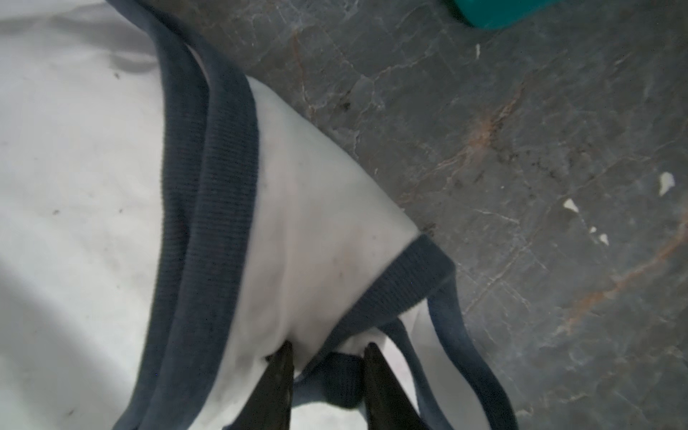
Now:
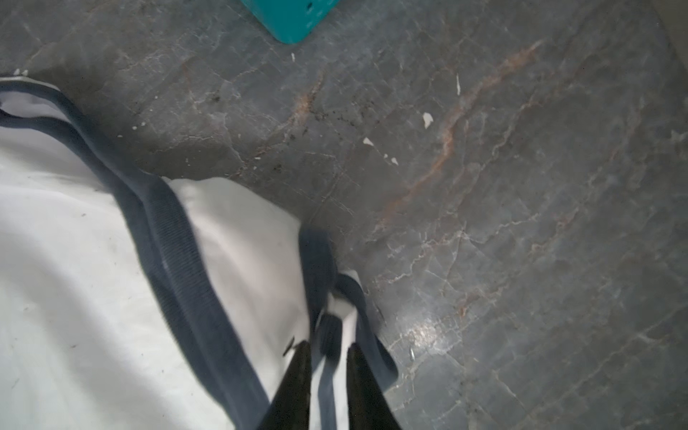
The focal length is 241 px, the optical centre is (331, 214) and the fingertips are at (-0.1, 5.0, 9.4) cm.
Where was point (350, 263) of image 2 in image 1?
[513, 372]
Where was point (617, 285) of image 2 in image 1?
out of view
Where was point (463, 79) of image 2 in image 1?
out of view
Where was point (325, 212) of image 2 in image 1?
[489, 300]
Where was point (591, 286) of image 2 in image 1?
out of view
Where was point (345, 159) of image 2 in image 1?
[533, 227]
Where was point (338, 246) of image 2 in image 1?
[500, 349]
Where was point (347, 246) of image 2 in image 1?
[513, 350]
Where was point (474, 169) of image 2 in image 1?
out of view
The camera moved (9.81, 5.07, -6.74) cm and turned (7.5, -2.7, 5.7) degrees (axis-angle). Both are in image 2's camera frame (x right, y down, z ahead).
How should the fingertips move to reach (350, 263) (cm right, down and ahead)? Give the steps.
In image 1: (513, 372)
Lens distortion: small
With the camera's turn undone = (513, 372) rotated by (-7.5, 2.7, -5.7) degrees = (570, 407)
Parallax in x = 570 - 350 = 220 px
Pixels from centre = 570 - 331 = 239 px
Depth = (focal length × move right - pixels from centre × move ahead) / parallax = (241 × 9.81 - 239 × (-6.74)) / 220 = (2364.21 - (-1610.86)) / 220 = 3975.07 / 220 = 18.1 cm
Right of the camera ≈ 1.4 cm
Down from the camera ≈ 3.4 cm
Offset = (right, down, depth) - fingertips = (1.4, 3.4, 18.1) - (-0.1, 5.0, 9.4) = (1.5, -1.6, 8.7) cm
Would the fingertips close on that exact spot? no
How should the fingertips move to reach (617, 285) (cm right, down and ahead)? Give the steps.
In image 1: out of view, so can't triangulate
Depth by eye ≈ 17.3 cm
Right of the camera ≈ 20.6 cm
Down from the camera ≈ 4.7 cm
Offset = (right, down, depth) - fingertips = (20.6, 4.7, 17.3) - (-0.1, 5.0, 9.4) = (20.7, -0.3, 7.9) cm
Would the fingertips close on that exact spot? no
